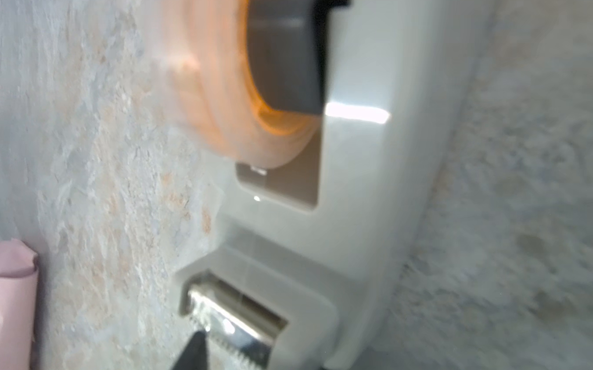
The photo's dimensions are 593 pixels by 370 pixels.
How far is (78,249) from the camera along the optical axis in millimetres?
179

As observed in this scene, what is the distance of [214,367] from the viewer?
0.415 ft

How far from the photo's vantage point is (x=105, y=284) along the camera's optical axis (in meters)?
0.165

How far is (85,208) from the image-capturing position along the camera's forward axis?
0.567 ft

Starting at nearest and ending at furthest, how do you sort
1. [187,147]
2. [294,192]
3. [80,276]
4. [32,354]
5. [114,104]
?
[294,192] → [187,147] → [114,104] → [80,276] → [32,354]

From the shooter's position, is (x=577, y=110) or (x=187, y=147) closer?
(x=577, y=110)

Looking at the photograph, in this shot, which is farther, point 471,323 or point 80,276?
point 80,276

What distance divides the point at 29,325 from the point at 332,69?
0.935ft

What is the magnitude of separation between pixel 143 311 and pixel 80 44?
0.515 ft

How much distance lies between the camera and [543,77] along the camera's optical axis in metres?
0.075

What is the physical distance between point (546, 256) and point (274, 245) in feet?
0.204

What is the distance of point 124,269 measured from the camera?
6.11 inches

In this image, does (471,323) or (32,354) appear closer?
(471,323)

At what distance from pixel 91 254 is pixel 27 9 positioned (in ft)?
0.626

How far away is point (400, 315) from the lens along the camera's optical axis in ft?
0.298

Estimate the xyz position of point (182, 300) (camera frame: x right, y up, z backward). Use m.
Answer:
(-0.028, -0.026, -0.070)

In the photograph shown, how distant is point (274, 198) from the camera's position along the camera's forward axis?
6.9 centimetres

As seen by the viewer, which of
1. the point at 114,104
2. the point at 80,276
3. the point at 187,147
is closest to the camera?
the point at 187,147

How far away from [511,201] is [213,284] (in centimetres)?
7.4

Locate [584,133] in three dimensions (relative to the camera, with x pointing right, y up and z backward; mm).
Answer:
(60, 10, -72)

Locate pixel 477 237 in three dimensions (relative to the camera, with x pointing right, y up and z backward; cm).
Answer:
(4.4, -1.2, -8.2)

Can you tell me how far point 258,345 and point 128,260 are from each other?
126mm

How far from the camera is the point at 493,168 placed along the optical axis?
7.9 centimetres
